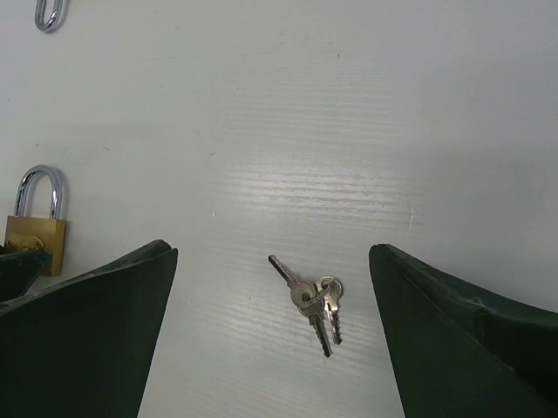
Looking from the bottom of the picture upward, is the silver key at x=326, y=283 seen later than the steel shackle at x=37, y=170? Answer in JSON. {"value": "no"}
When the silver key at x=326, y=283 is pulled away from the brass padlock at x=28, y=232, which side of the silver key at x=326, y=283 goes last, left or right? Answer in JSON. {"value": "left"}
Sweeping a ruler's edge bottom-to-top across the picture, which object does it meet first, the steel shackle at x=37, y=170 or the silver key at x=326, y=283? Answer in JSON. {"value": "the silver key"}
After turning this image 90 degrees to the right, is the steel shackle at x=37, y=170 in the bottom or top half? Answer in JSON. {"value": "top"}
Which way does the steel shackle at x=37, y=170 travel if it's shoved outward, away from the photo's middle, left or right? Answer in JSON. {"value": "left"}
If the image is rotated 180 degrees, which side of the silver key at x=326, y=283 does the brass padlock at x=28, y=232 end up on: right or left? Answer in JSON. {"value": "right"}
